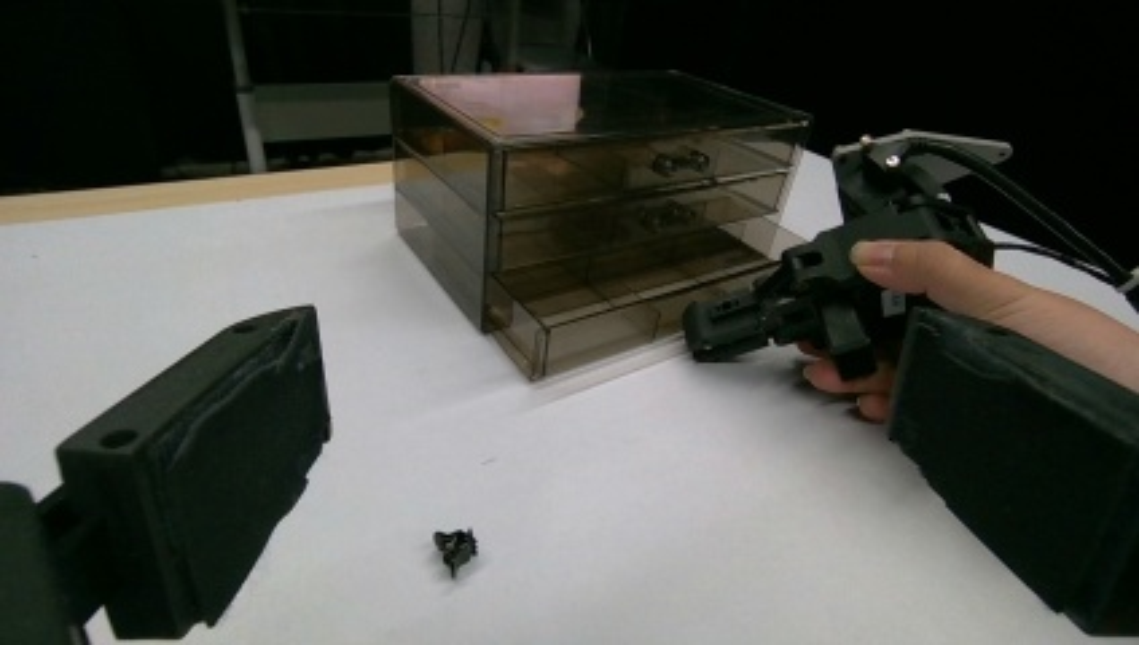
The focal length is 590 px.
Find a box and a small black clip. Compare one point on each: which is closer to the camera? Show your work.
Box: pixel (595, 181), depth ≈ 30.2 cm
Small black clip: pixel (458, 544), depth ≈ 20.2 cm
Compare the depths: 20.2 < 30.2
Closer to the camera: small black clip
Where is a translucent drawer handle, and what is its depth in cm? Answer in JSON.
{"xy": [670, 162], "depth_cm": 32.5}
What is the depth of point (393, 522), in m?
0.21
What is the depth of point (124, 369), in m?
0.26
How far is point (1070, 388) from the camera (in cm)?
6.6
